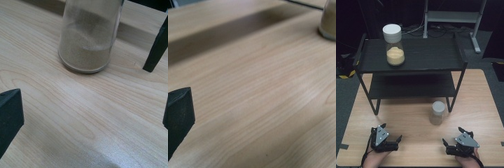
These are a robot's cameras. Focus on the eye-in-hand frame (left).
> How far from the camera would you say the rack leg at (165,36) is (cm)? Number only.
14.6
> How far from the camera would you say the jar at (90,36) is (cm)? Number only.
12.8
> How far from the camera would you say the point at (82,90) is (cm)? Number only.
14.0
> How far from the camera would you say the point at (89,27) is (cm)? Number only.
12.5
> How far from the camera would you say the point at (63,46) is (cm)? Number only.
14.3
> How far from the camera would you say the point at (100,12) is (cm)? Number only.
11.9
